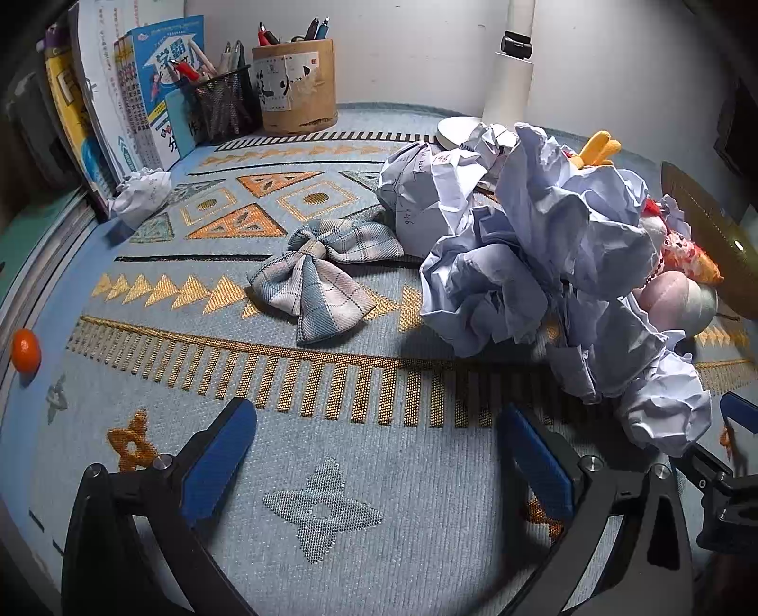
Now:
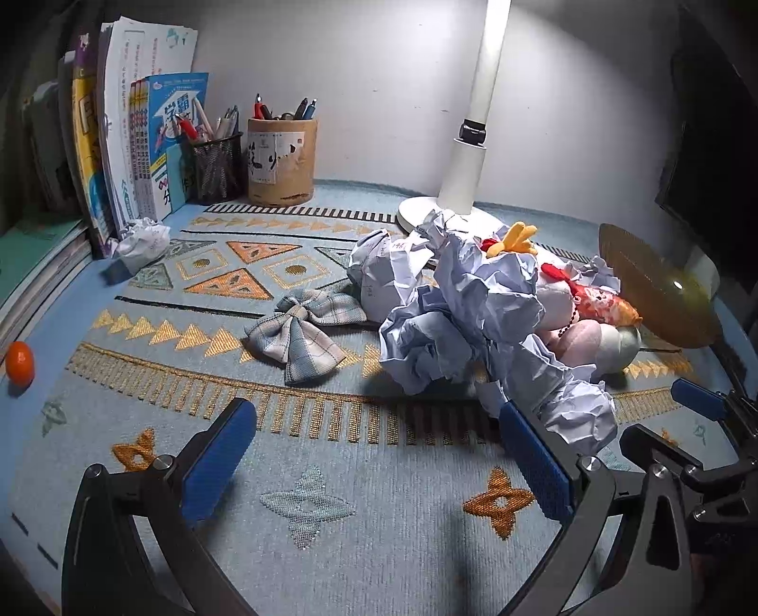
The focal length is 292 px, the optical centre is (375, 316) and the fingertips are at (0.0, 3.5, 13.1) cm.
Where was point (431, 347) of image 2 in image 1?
[496, 296]
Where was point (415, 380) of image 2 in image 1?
[469, 338]
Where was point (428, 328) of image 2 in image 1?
[491, 268]
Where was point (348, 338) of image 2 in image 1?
[381, 278]
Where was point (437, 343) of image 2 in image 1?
[504, 290]
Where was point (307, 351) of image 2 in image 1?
[324, 299]
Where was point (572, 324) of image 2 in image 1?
[657, 274]
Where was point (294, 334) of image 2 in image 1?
[308, 278]
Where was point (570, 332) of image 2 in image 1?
[657, 285]
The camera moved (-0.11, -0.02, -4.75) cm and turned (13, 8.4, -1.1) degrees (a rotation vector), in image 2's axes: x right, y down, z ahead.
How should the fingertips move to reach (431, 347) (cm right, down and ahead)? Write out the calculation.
Match in image 1: (496, 296)
Lens distortion: too large to triangulate
Depth by eye ≈ 15.2 cm
Right of the camera = (x − centre x) × depth / focal length = (431 − 375) × 15.2 / 292 = 2.9 cm
Down from the camera = (y − centre y) × depth / focal length = (347 − 316) × 15.2 / 292 = 1.6 cm
From the fingertips = (right, down, depth) − fingertips = (2.9, 1.6, 15.2) − (0.0, 3.5, 13.1) = (2.9, -1.9, 2.1) cm
If I closed now, would that point be between the fingertips? no
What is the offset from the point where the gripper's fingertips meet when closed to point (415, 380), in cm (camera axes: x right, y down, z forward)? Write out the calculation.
Match in image 1: (469, 338)
Lens distortion: small
With the camera's turn undone = (469, 338) rotated by (-13, -8.4, 1.1) degrees = (425, 406)
Shift in y = 406 − 380 = 26 px
Pixels from centre = 406 − 316 = 90 px
Depth = (focal length × move down − pixels from centre × move ahead) / shift = (292 × (-0.02) − 90 × (-4.75)) / 26 = (-5.84 − (-427.5)) / 26 = 421.66 / 26 = 16.2 cm
Right of the camera ≈ 2.2 cm
Down from the camera ≈ 3.7 cm
From the fingertips = (right, down, depth) − fingertips = (2.2, 3.7, 16.2) − (0.0, 3.5, 13.1) = (2.2, 0.2, 3.1) cm
If I closed now, would that point be between the fingertips? no
